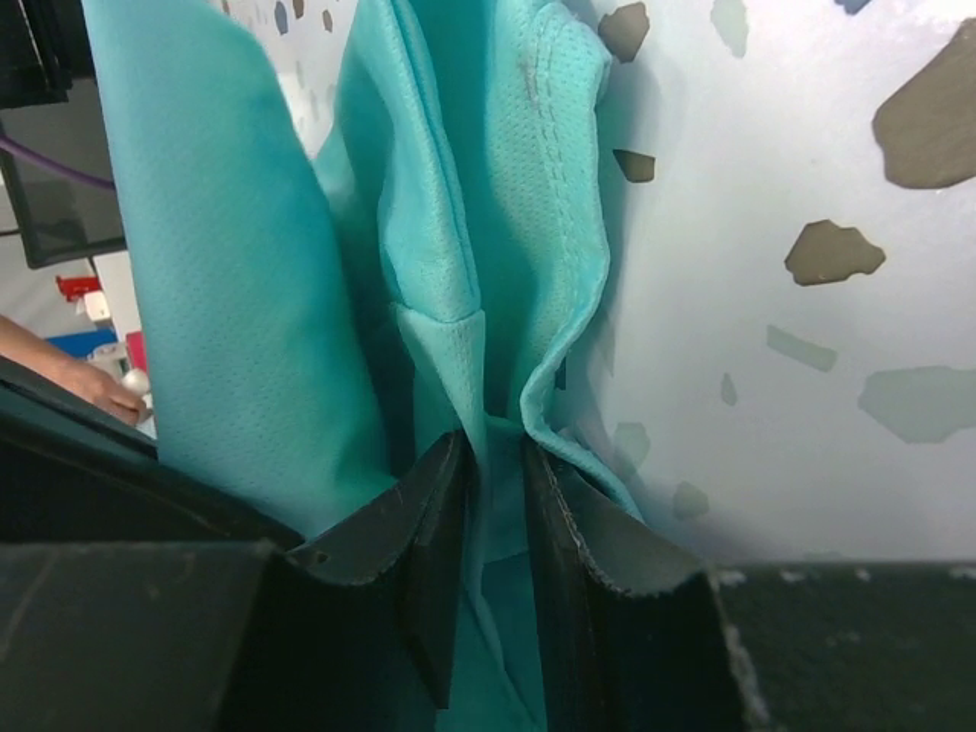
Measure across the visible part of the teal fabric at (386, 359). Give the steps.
True span ≈ 7.6 cm
Endpoints: (152, 374), (568, 349)
Span in pixels = sqrt((568 - 152)^2 + (374 - 349)^2) = 417 px
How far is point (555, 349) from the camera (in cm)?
11.6
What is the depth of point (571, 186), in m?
0.10
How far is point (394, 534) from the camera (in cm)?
8.5
